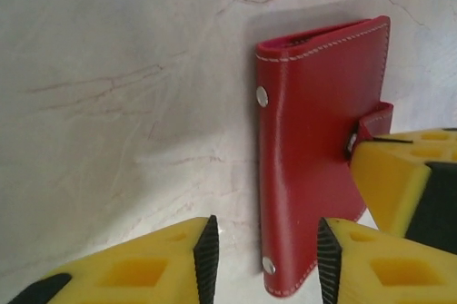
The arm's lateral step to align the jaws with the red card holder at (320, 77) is 18 millimeters right.
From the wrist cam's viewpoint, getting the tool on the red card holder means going up.
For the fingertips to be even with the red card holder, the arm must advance 48 millimeters.
